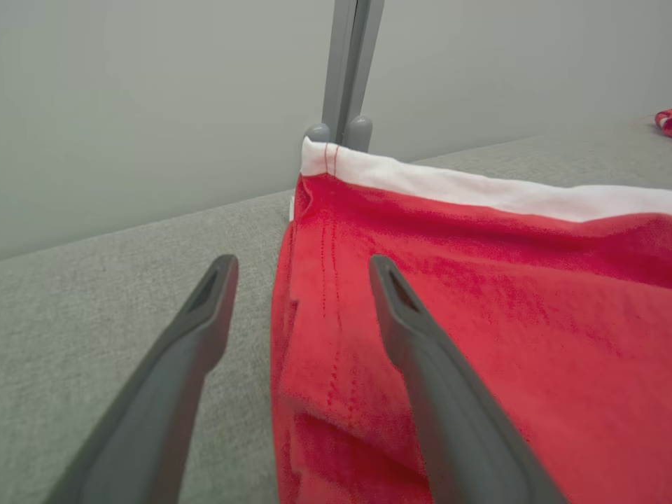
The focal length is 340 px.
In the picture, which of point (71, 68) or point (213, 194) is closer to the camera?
point (71, 68)

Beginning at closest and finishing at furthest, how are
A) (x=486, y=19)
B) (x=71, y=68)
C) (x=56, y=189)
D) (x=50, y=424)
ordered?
1. (x=50, y=424)
2. (x=71, y=68)
3. (x=56, y=189)
4. (x=486, y=19)

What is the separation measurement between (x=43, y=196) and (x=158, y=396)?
0.41m

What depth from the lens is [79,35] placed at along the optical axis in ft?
0.91

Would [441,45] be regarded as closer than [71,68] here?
No

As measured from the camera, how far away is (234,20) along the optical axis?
0.32 m

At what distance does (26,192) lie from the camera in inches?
13.03

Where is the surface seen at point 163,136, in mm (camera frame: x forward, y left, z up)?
(363, 193, 130)

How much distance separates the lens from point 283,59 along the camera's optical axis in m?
0.36

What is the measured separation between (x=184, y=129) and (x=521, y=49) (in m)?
0.48

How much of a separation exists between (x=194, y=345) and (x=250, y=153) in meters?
0.39

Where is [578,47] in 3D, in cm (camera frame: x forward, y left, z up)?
(52.5, -37.5, 31.6)

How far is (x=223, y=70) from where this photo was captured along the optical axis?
351mm

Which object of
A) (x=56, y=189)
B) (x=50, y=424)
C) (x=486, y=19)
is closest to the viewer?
(x=50, y=424)

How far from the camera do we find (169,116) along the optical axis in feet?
1.17

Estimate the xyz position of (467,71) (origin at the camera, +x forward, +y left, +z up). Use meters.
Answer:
(0.476, -0.183, 0.253)

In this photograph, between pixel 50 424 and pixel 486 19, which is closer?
pixel 50 424

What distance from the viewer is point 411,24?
15.21 inches

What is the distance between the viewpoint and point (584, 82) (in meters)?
0.59

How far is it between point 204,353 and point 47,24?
36.5cm

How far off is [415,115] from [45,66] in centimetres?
41.9

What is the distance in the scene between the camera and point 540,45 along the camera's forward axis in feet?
1.62

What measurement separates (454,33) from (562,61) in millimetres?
228
